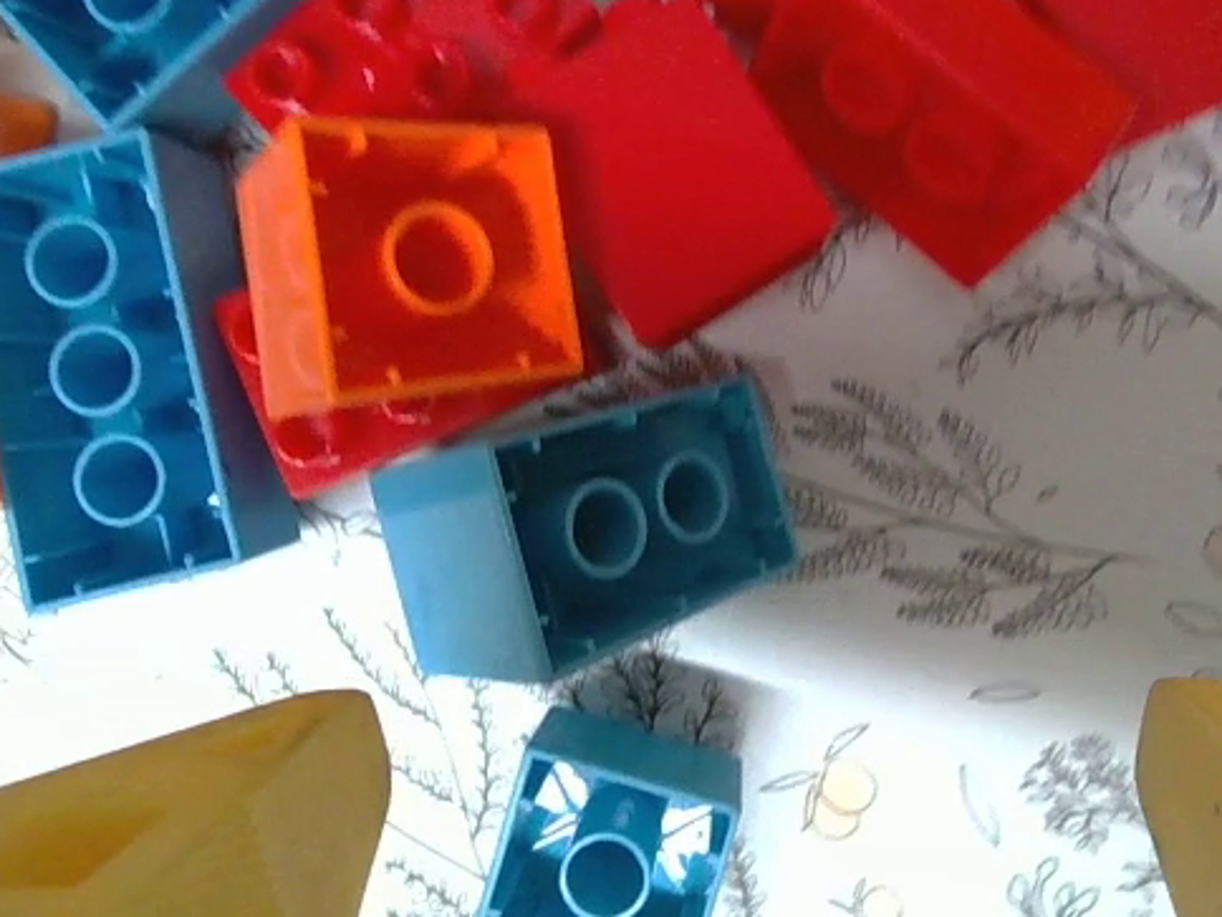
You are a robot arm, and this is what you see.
Operator: What's the minimum gripper opening that fits around the orange brick at (405,243) in cm? Just the number.
Robot: 3.9
Operator: What distance separates the orange brick at (405,243) from the longer light blue brick at (92,248) in cm? Just the number.
Robot: 6.4
Operator: Say which is more distant from the camera: the longer light blue brick at (92,248) or the orange brick at (405,243).
Robot: longer light blue brick
